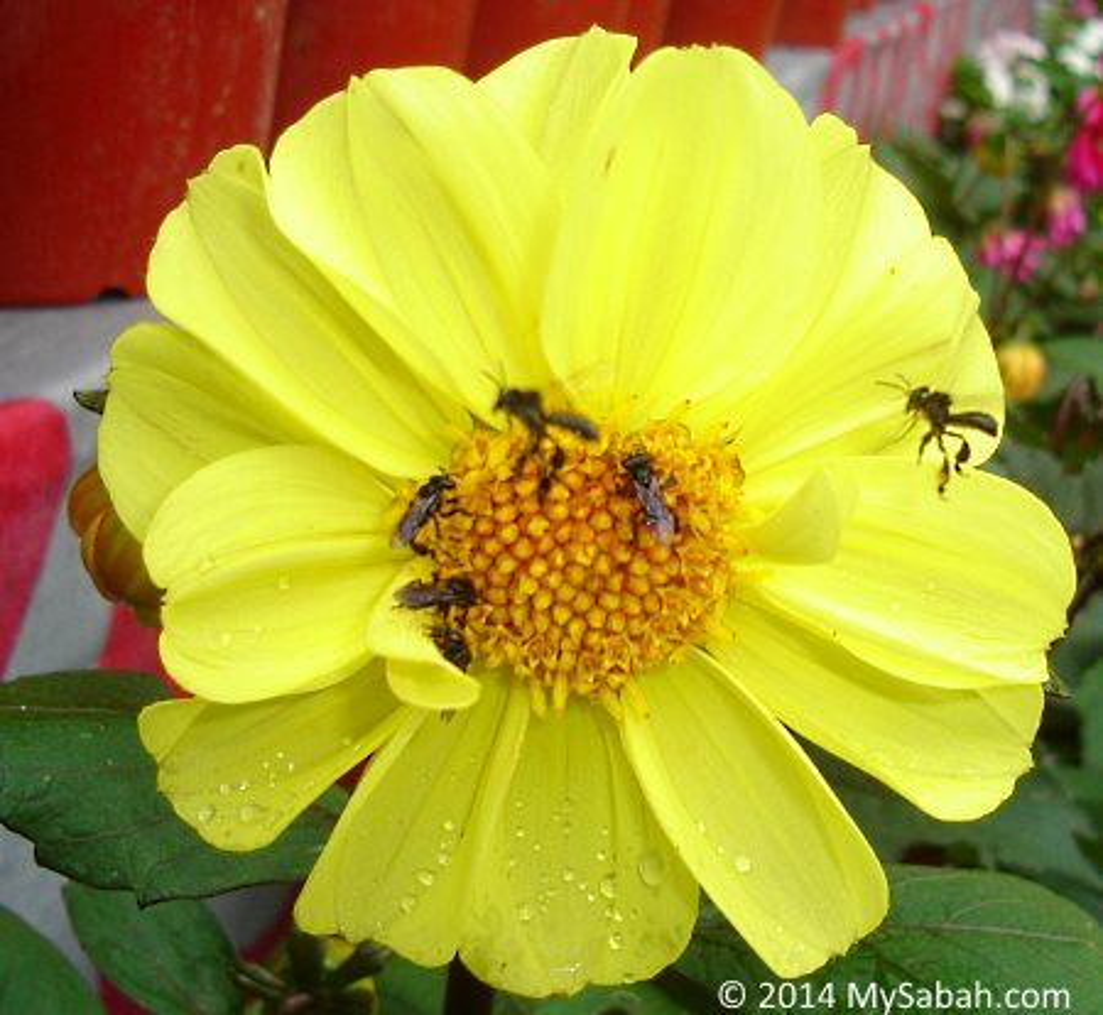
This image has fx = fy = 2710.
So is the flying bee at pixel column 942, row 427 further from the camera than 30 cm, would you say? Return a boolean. False
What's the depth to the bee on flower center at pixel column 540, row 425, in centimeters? About 20.1 cm.
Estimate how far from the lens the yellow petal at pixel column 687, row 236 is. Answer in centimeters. About 20.7 cm.
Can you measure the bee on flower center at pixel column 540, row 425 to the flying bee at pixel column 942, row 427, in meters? About 0.032 m.
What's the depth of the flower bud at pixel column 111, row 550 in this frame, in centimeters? About 21.1 cm.
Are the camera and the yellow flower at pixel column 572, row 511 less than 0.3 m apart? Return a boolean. True
